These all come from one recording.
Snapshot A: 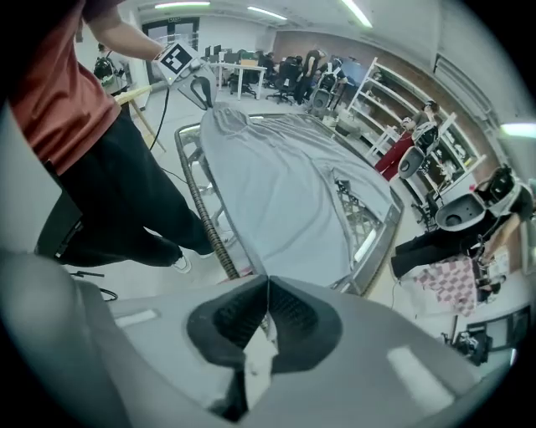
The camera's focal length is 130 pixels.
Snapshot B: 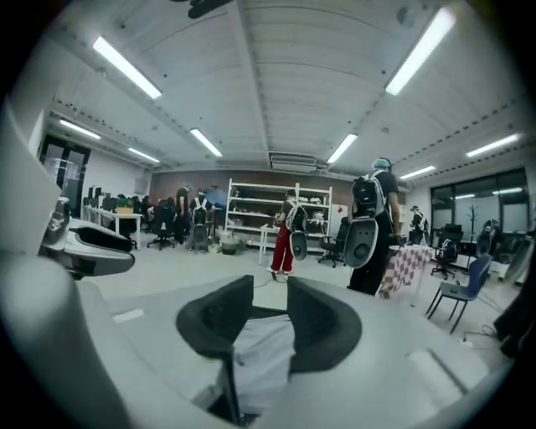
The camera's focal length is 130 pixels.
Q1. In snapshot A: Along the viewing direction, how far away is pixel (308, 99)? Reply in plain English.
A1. About 2.63 m.

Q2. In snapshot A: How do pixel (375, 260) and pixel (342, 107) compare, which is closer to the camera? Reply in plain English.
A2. Pixel (375, 260) is in front.

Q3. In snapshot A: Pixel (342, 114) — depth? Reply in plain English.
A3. About 2.15 m.

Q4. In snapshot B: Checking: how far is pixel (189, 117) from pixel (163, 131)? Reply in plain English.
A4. About 1.07 m, straight-line.

